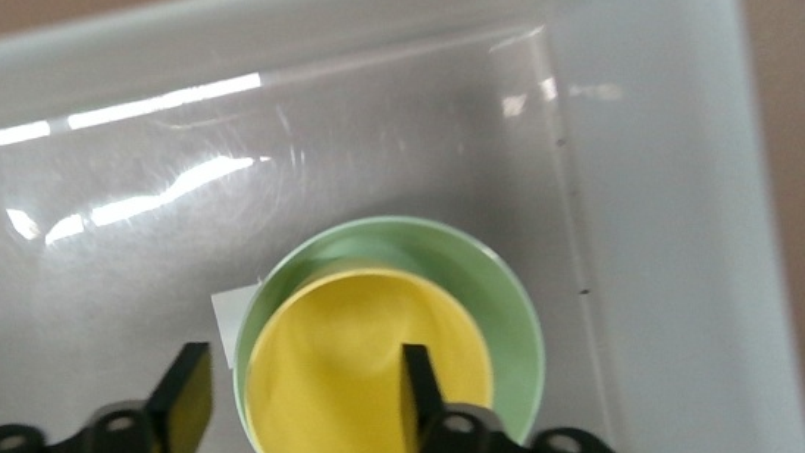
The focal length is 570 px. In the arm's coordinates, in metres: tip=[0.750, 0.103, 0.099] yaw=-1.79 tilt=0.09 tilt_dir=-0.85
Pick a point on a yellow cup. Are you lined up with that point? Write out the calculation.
Yellow cup: at (323, 372)
Where the gripper would land: (306, 320)
Gap right in the picture ≈ 0.007 m
Gap up in the picture ≈ -0.021 m
Picture right, in the arm's axes = (cos(yaw), sin(yaw)) = (cos(-1.79), sin(-1.79)) = (-0.217, -0.976)
Picture up, in the arm's axes = (-sin(yaw), cos(yaw)) = (0.976, -0.217)
Move = gap right × picture right + gap up × picture up = 0.007 × (-0.217, -0.976) + (-0.021) × (0.976, -0.217) = (-0.022, -0.002) m
New position = tip + move = (0.750, 0.103) + (-0.022, -0.002) = (0.728, 0.101) m
Length of the move = √((-0.022)² + (-0.002)²) = 0.022 m
Lined up (within 0.02 m)? 0.022 ≥ 0.02, so no
